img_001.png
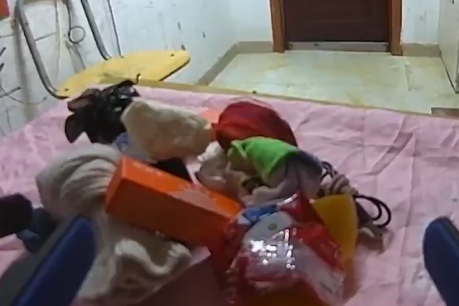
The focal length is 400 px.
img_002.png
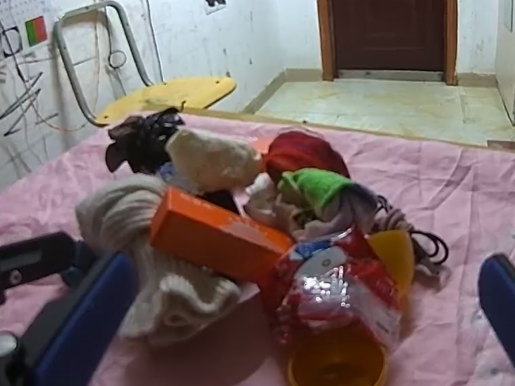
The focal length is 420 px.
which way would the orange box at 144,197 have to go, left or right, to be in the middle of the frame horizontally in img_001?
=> Right.
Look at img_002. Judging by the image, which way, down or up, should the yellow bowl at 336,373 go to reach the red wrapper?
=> Up.
